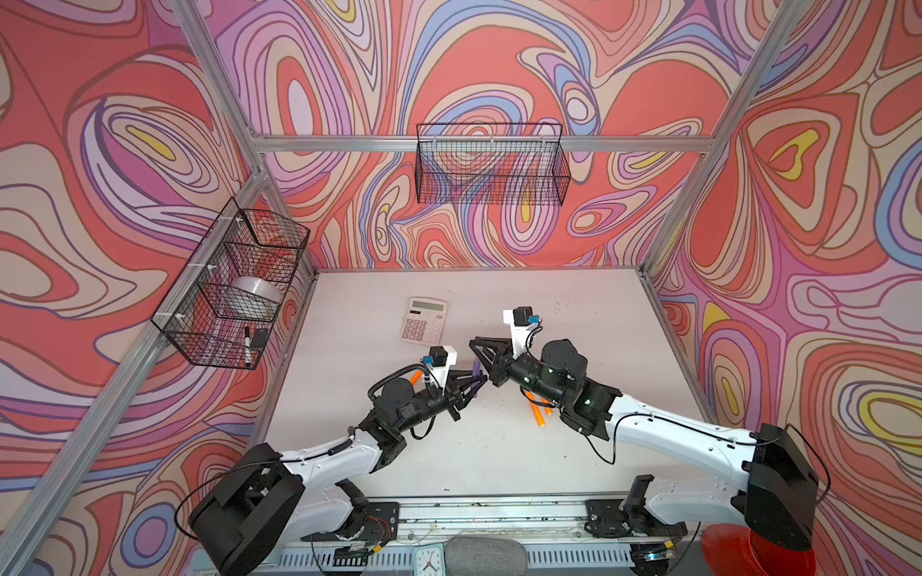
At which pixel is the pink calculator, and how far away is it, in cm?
(422, 323), 106.3 cm
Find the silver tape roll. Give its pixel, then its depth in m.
(264, 289), 0.746 m
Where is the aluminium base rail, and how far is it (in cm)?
(542, 519), 76.0 cm
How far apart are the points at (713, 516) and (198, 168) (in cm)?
114.3
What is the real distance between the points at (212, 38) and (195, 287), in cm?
54.0
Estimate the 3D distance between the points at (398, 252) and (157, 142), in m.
0.677
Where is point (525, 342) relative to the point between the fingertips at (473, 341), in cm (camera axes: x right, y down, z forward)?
9.5, -0.4, -5.9
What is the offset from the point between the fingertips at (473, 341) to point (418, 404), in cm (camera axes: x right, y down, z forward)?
-10.6, 11.8, -4.0
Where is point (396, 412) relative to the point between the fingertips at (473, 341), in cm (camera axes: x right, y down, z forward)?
-13.8, 11.4, -9.8
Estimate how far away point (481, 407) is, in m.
0.915
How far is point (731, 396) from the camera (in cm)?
88.6
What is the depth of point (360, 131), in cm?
91.9
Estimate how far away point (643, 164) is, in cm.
101.0
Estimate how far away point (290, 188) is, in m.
1.027
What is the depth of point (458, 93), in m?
0.865
